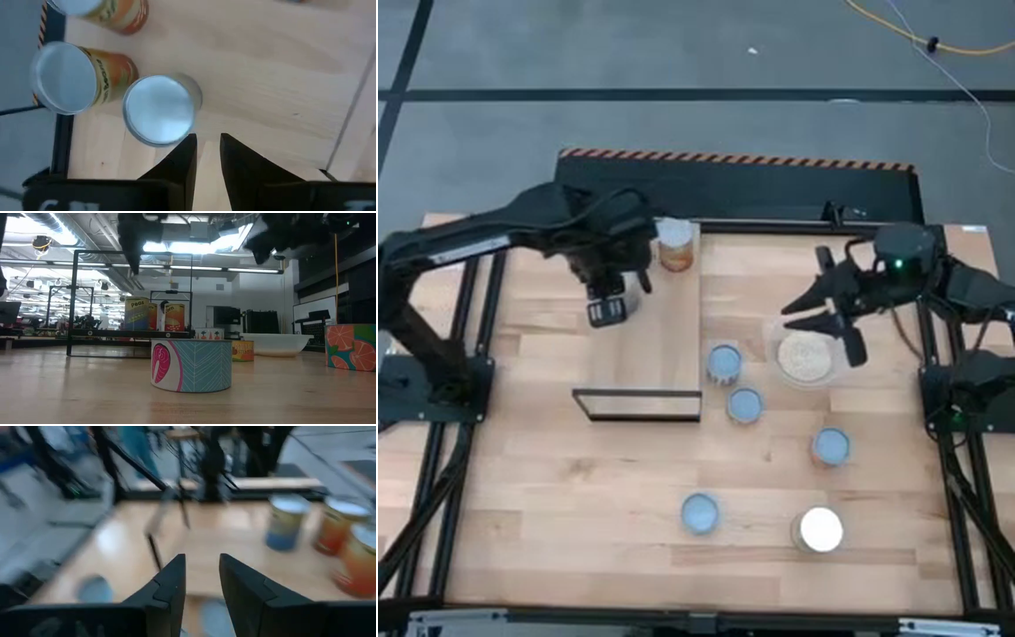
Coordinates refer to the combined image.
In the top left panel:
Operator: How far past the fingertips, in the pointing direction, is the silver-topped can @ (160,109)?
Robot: roughly 7 cm
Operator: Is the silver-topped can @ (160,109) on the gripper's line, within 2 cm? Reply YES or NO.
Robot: NO
